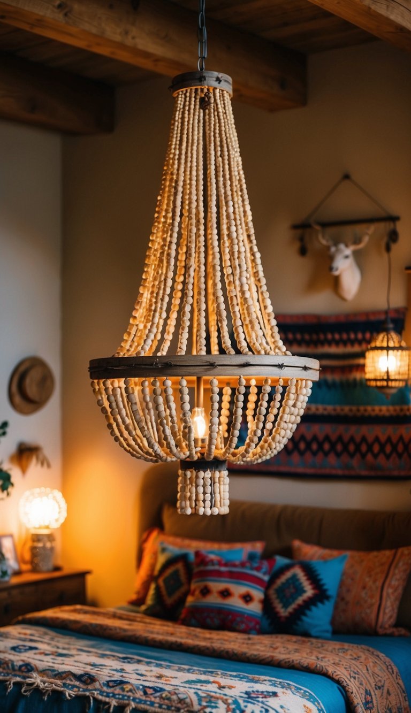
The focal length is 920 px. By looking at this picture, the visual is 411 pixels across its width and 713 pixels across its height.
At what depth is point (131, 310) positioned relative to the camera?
5.09 metres

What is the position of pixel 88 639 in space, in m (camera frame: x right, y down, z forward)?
(-0.48, 1.16, 3.77)

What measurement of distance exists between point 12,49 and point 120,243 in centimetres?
118

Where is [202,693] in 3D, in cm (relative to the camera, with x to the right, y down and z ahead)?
(-1, 107, 294)

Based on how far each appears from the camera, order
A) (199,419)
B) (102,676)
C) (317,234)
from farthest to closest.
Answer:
(317,234)
(102,676)
(199,419)

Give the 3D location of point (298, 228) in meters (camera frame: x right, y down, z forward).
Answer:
(0.46, -0.63, 4.55)

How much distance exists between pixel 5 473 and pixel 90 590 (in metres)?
1.00

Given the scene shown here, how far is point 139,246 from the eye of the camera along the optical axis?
508cm

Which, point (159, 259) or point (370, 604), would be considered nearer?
point (159, 259)

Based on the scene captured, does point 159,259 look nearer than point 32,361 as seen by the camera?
Yes

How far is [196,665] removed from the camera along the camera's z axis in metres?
3.35

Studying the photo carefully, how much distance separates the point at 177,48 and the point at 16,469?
242 centimetres

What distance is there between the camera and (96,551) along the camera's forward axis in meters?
5.25

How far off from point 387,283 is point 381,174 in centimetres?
51

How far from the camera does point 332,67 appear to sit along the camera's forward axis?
14.7ft

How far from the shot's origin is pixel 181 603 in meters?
4.17

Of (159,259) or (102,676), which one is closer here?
(159,259)

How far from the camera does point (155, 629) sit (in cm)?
386

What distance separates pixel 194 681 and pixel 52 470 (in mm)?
2432

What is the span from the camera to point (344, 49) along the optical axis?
4445 millimetres

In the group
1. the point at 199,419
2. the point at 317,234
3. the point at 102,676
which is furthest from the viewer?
the point at 317,234

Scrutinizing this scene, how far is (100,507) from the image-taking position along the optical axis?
5.23 m

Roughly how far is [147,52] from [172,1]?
0.30 metres
